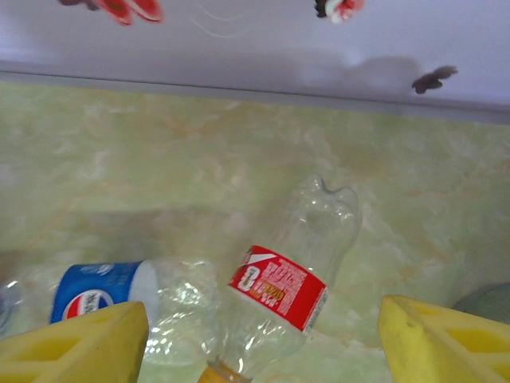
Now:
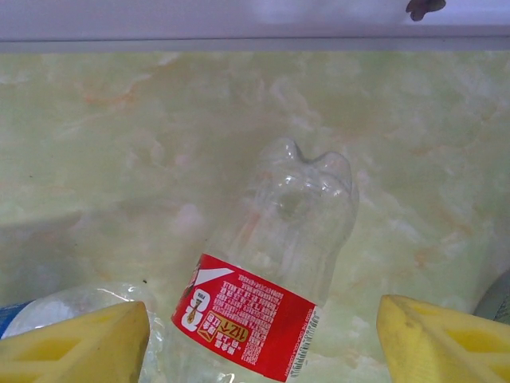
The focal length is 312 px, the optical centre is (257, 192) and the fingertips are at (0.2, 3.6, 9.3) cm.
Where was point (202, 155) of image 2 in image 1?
[251, 179]
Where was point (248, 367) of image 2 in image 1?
[281, 315]
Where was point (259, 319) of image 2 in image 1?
[290, 287]
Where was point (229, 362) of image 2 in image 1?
[270, 311]
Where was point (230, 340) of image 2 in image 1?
[271, 297]
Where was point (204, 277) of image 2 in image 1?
[255, 259]
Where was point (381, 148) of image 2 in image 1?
[382, 188]
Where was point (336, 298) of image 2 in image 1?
[338, 294]
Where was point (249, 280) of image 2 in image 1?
[286, 262]
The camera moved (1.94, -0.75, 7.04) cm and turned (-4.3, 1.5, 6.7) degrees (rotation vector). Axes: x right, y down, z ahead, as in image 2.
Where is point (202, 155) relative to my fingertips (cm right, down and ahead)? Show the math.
Same point in image 1: (251, 179)
Lens distortion: small
Without the rotation = (251, 179) rotated by (4.3, -1.5, -6.7) degrees = (240, 157)
Shift in x = 240 − 202 = 38 px
Pixels from centre = 240 − 257 = -17 px
Depth = (focal length × move right − pixels from centre × move ahead) ÷ shift = (312 × 1.94 − (-17) × 7.04) ÷ 38 = (605.28 − (-119.68)) ÷ 38 = 724.96 ÷ 38 = 19.1 cm
Right of the camera = (x − centre x) × depth ÷ focal length = (202 − 257) × 19.1 ÷ 312 = -3.4 cm
Down from the camera = (y − centre y) × depth ÷ focal length = (155 − 192) × 19.1 ÷ 312 = -2.3 cm
From the fingertips = (right, down, depth) − fingertips = (-3.4, -2.3, 19.1) − (0.2, 3.6, 9.3) = (-3.6, -5.9, 9.8) cm
If I closed now, would that point be between the fingertips? no
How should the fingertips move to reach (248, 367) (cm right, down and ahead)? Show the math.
Same point in image 1: (281, 315)
Lens distortion: small
Without the rotation = (281, 315) rotated by (4.3, -1.5, -6.7) degrees = (285, 285)
Shift in y = 285 − 367 = -82 px
Pixels from centre = 285 − 192 = 93 px
Depth = (focal length × move down − pixels from centre × move ahead) ÷ shift = (312 × (-0.75) − 93 × 7.04) ÷ (-82) = (-234 − 654.72) ÷ (-82) = -888.72 ÷ (-82) = 10.8 cm
Right of the camera = (x − centre x) × depth ÷ focal length = (248 − 257) × 10.8 ÷ 312 = -0.3 cm
Down from the camera = (y − centre y) × depth ÷ focal length = (367 − 192) × 10.8 ÷ 312 = 6.1 cm
From the fingertips = (right, down, depth) − fingertips = (-0.3, 6.1, 10.8) − (0.2, 3.6, 9.3) = (-0.5, 2.5, 1.5) cm
If I closed now, would that point be between the fingertips? no
